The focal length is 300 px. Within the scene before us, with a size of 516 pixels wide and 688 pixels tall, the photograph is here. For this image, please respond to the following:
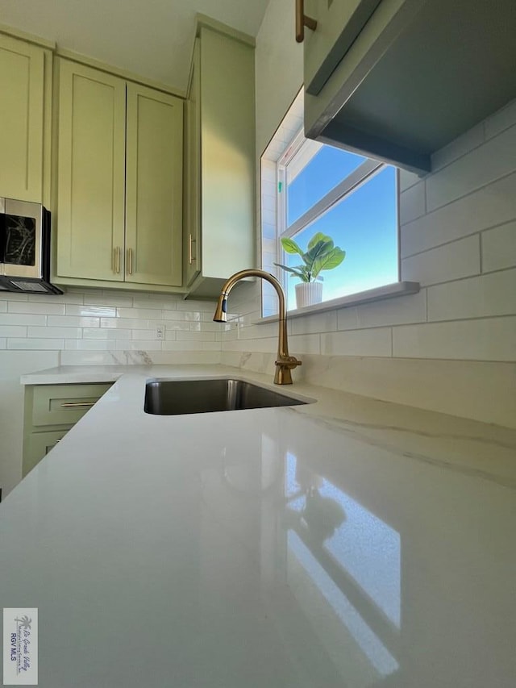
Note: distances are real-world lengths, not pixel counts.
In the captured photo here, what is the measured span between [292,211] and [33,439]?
1.75 meters

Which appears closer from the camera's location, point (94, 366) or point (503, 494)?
point (503, 494)

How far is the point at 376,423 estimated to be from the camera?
0.56 meters

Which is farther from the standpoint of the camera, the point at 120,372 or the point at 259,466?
the point at 120,372

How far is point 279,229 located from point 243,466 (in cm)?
157

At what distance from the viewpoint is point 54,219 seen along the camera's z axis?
1732mm

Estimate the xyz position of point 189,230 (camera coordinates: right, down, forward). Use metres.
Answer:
(-0.43, -0.71, 1.86)

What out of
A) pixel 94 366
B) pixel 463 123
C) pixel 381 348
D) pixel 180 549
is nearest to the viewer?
pixel 180 549

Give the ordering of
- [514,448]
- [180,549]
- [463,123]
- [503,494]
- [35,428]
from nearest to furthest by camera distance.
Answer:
[180,549]
[503,494]
[514,448]
[463,123]
[35,428]

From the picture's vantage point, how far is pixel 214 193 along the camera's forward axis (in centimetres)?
161

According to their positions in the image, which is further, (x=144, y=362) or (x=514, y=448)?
(x=144, y=362)

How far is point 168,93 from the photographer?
198 cm

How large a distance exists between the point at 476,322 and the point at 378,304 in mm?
265

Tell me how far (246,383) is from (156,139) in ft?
5.78

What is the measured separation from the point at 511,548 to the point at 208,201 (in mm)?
1715

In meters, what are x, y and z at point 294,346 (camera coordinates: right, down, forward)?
(0.16, 0.01, 1.26)

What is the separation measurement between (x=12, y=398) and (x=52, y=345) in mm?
391

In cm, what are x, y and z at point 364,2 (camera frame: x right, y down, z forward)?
(14, -45, 39)

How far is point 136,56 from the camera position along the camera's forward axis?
1.79 m

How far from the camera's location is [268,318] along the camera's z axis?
1426 millimetres

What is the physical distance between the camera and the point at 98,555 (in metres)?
0.20

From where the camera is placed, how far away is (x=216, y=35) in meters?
1.63

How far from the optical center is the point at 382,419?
0.59 m
